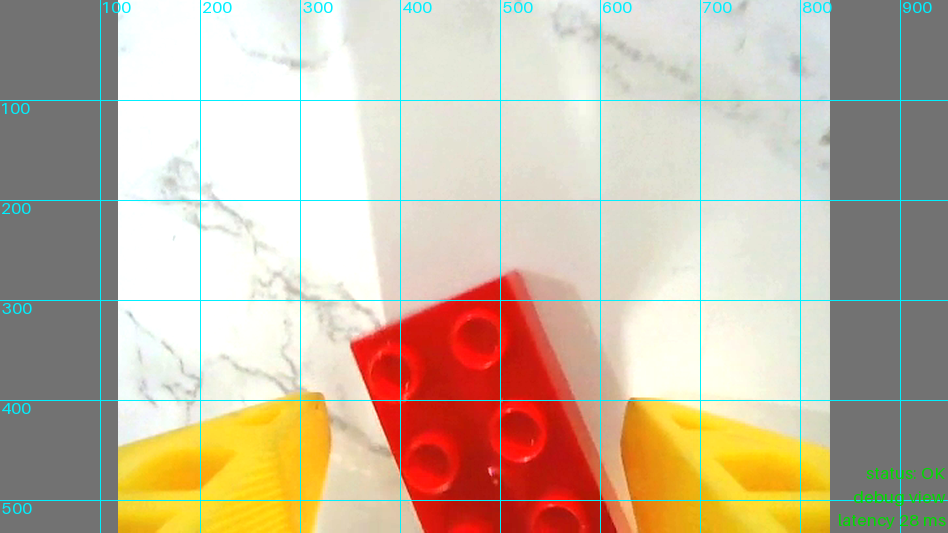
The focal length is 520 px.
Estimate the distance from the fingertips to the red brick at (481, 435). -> 0.8 centimeters
